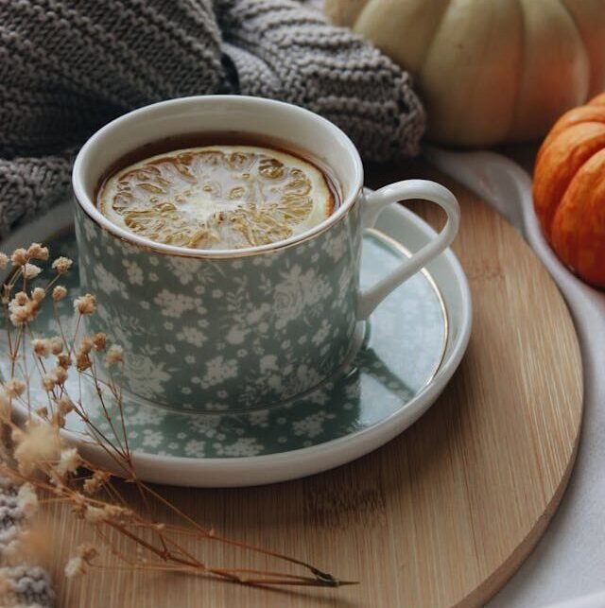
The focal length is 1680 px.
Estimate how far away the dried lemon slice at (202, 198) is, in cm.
49.8
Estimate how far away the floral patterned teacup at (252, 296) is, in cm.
48.3
